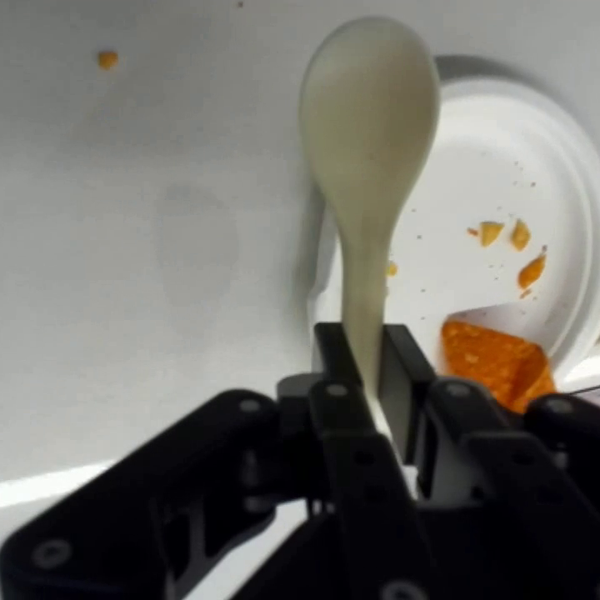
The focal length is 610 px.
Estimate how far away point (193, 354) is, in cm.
22.7
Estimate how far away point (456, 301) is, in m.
0.261
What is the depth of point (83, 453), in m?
0.221
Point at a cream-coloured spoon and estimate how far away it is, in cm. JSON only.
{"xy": [371, 82], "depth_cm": 15.9}
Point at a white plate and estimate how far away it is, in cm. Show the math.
Position in the image: (515, 165)
Endpoints: (494, 328), (521, 84)
Apparent span = √((521 − 494)² + (328 − 84)²) = 245 px
Real span ≈ 10.2 cm
Distance from the camera = focal length × real span / apparent span = 610 × 10.2 / 245 = 25.4 cm
